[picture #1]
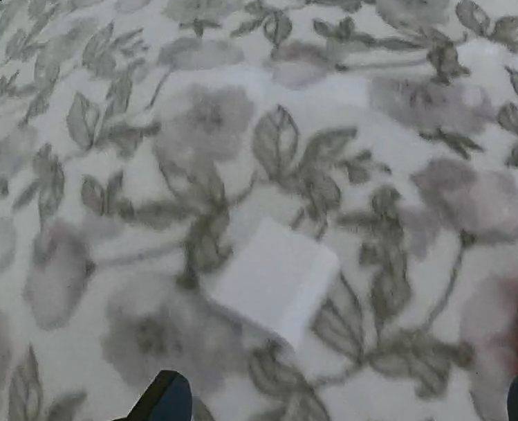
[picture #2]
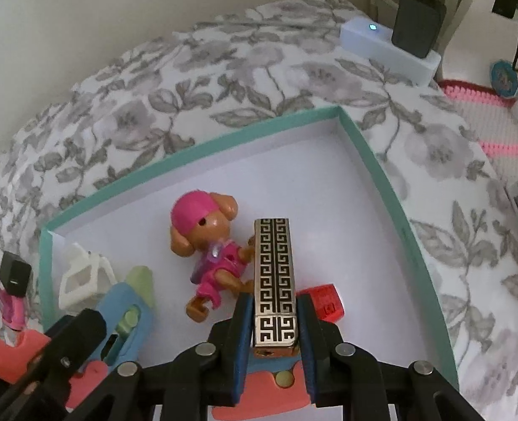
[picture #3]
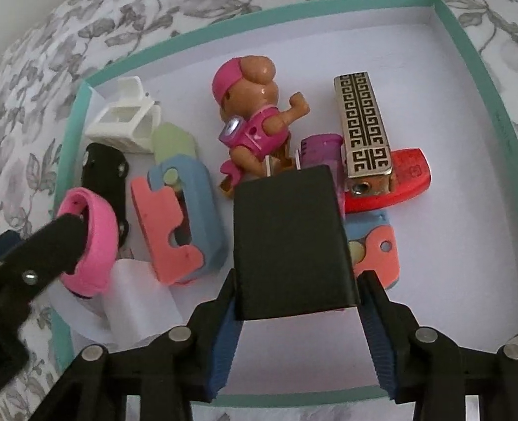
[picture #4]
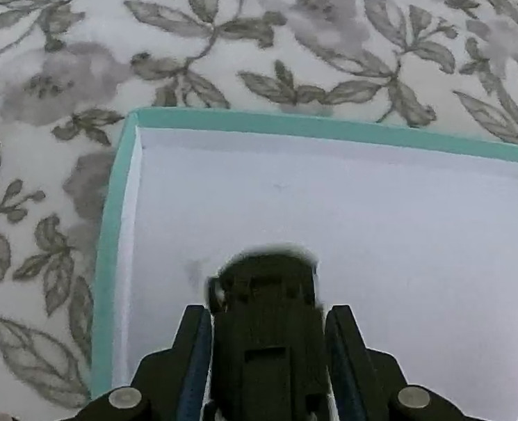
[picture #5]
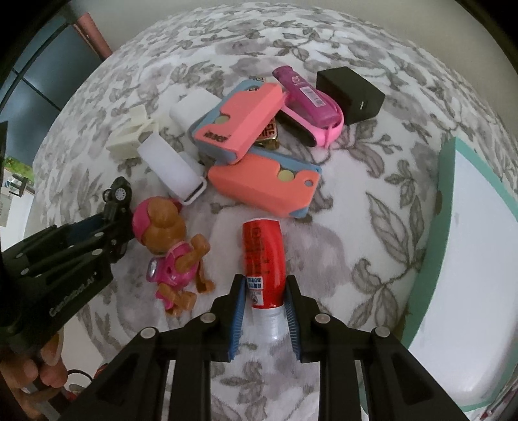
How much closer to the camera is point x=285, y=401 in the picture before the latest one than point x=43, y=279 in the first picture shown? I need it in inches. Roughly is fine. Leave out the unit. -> 5
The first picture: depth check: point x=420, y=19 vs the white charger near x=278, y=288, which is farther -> point x=420, y=19
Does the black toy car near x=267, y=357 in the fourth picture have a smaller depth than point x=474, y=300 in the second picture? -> Yes.
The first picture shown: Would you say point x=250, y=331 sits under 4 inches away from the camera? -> No.
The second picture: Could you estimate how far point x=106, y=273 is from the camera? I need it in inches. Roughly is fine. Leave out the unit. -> 7
